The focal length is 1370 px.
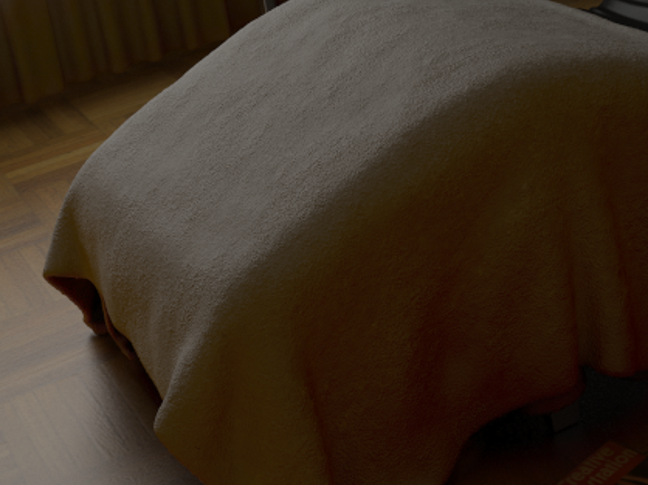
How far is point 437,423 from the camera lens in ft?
6.07

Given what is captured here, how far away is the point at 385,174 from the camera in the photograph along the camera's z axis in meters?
1.70

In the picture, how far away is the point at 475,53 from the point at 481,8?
0.27 meters

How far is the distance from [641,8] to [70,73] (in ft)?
5.20

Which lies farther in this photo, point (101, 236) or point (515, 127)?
point (101, 236)

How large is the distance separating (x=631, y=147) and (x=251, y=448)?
0.63 m

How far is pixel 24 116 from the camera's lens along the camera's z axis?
3381 millimetres

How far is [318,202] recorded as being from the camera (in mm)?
1700

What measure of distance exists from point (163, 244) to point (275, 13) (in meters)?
0.51

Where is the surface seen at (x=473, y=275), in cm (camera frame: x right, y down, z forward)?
(19, 4, 179)

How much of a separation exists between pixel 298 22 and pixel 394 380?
2.00 ft

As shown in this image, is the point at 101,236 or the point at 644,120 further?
the point at 101,236

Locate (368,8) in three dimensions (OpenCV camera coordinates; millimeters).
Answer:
(69, -352, 2061)

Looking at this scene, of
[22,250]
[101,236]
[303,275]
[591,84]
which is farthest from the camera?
[22,250]

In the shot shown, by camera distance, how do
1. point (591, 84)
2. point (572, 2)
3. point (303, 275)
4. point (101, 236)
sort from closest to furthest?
1. point (303, 275)
2. point (591, 84)
3. point (101, 236)
4. point (572, 2)

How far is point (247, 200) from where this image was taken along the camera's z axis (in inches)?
70.1

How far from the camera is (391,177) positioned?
170cm

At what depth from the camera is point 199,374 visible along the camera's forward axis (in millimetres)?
1683

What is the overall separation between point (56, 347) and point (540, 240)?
3.08ft

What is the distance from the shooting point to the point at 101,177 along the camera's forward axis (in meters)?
2.05

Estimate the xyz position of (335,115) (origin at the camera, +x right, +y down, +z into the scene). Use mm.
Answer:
(16, -168, 1826)

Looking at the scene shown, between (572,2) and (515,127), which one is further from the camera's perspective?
(572,2)

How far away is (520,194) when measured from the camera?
176cm
